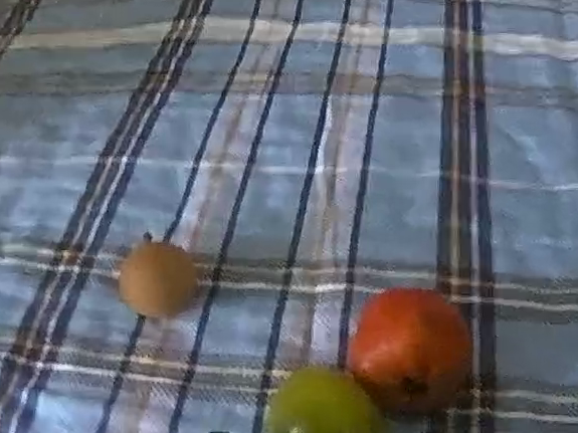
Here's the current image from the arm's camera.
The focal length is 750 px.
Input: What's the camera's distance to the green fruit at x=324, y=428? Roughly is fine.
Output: 171 mm from the camera.
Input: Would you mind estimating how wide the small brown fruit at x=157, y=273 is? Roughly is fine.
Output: 23 mm wide.
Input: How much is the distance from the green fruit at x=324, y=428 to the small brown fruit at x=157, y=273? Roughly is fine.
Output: My estimate is 73 mm.
